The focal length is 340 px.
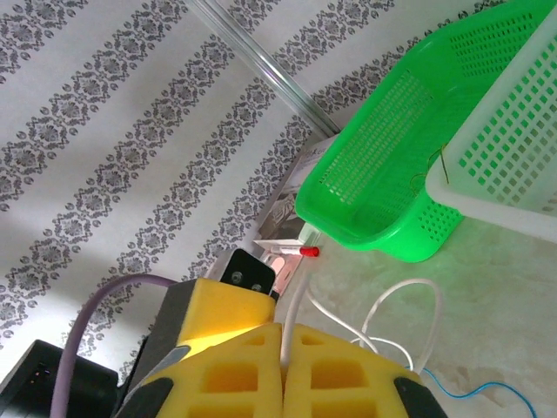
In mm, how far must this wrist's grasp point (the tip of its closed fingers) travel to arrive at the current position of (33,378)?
182

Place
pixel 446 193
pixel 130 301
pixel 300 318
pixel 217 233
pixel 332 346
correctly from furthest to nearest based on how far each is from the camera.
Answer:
pixel 217 233
pixel 130 301
pixel 300 318
pixel 446 193
pixel 332 346

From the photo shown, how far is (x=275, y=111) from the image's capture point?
2.791ft

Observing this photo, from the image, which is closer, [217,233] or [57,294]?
[57,294]

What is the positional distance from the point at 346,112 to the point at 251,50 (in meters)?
0.27

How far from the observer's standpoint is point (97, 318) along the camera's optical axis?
2.173 ft

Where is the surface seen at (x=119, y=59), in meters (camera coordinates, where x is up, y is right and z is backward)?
(0.307, -0.319, -0.681)

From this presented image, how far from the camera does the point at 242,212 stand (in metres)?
0.81

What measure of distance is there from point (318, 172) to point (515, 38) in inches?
12.47

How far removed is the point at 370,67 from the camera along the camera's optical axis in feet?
2.23

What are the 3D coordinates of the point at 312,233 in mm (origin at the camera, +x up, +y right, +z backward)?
(-38, 61, -615)

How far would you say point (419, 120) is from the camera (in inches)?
22.71

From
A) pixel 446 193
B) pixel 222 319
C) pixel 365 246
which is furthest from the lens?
pixel 365 246

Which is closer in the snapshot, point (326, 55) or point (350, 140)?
point (350, 140)

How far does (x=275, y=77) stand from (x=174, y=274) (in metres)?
0.52

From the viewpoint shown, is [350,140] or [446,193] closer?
[446,193]

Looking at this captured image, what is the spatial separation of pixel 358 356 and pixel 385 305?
371 mm

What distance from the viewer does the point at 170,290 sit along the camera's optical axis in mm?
176

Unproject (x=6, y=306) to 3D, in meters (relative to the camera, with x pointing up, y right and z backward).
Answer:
(-0.164, -0.479, -0.596)

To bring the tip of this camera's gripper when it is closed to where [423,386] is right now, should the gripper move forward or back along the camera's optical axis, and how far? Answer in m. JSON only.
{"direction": "back", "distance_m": 0.032}

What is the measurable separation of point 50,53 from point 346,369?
776 millimetres

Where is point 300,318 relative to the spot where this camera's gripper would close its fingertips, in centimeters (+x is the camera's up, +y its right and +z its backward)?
(-12.6, 3.3, -43.0)

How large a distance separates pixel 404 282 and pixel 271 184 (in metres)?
0.50

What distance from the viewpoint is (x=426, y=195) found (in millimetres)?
333

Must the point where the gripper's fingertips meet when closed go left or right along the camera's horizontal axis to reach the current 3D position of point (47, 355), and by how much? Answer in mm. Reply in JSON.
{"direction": "left", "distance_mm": 142}

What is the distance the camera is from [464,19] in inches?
19.26

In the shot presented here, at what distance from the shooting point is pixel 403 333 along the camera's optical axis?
373 mm
